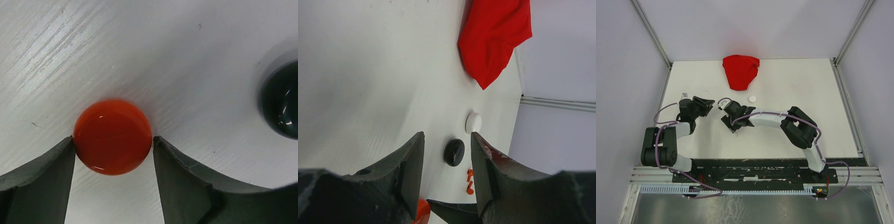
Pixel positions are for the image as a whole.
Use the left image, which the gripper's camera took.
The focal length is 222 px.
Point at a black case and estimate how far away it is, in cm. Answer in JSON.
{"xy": [280, 101], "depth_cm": 12.5}
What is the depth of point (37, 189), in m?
0.077
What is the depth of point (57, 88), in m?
0.141
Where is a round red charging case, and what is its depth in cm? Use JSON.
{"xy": [112, 135], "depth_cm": 13.2}
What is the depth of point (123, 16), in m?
0.129
